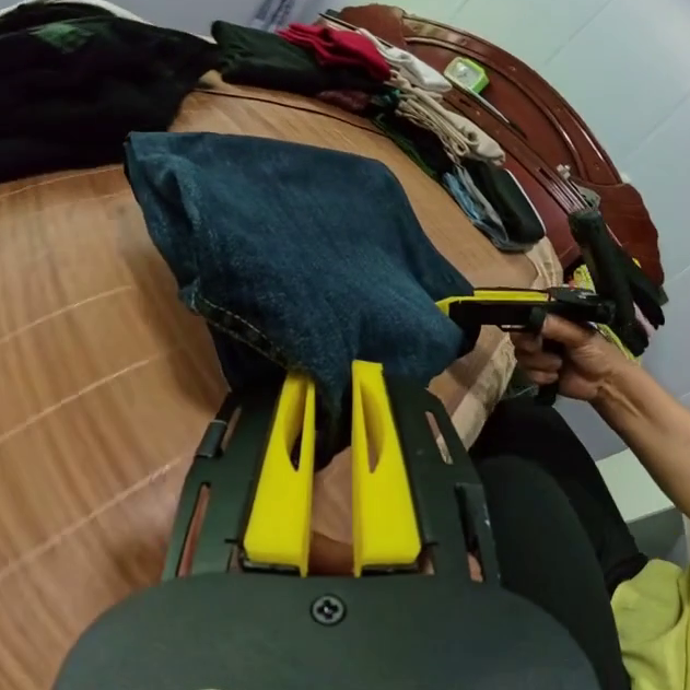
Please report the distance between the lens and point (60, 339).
The image puts point (60, 339) at a depth of 20.0 cm.
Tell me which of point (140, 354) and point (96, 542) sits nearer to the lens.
Checking point (140, 354) against point (96, 542), the one with less depth is point (96, 542).
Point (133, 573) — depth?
The distance from the camera to point (133, 573) comes out to 14.5 cm.
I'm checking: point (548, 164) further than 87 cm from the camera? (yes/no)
yes
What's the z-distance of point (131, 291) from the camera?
The image puts point (131, 291) at a depth of 26.3 cm.
